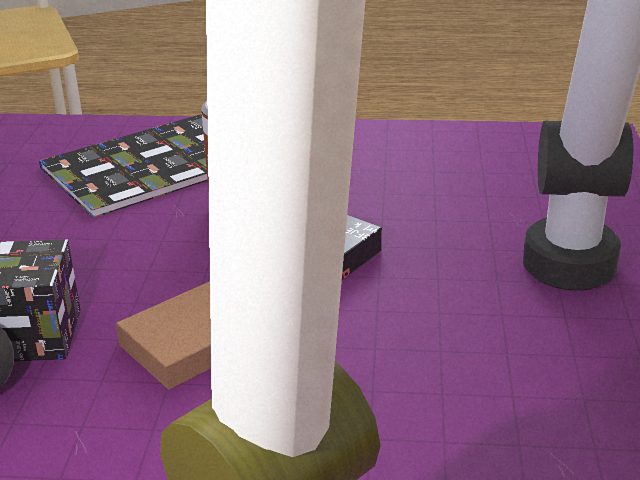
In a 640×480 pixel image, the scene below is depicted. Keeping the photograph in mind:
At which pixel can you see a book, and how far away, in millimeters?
(132,167), 1094 millimeters

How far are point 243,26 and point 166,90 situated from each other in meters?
3.006

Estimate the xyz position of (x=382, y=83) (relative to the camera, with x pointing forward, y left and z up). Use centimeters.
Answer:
(326.1, -21.0, 52.7)

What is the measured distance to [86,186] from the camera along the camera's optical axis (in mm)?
1057

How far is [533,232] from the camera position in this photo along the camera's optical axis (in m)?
0.906

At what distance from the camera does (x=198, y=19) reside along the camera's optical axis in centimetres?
387.8

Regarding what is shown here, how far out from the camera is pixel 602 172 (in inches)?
32.61

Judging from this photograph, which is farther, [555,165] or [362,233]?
[362,233]

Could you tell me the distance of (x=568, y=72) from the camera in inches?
130.45

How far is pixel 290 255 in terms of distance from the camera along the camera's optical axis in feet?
1.184

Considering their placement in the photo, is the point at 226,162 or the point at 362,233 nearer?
the point at 226,162

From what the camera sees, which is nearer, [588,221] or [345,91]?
[345,91]

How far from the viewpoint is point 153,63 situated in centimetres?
346.5

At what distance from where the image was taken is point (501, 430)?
2.386 ft

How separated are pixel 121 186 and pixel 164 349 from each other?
324mm

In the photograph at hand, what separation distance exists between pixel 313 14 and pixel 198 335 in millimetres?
521

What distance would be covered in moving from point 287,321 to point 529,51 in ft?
10.784

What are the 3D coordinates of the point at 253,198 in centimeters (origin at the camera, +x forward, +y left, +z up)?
(34.7, 2.4, 1.5)
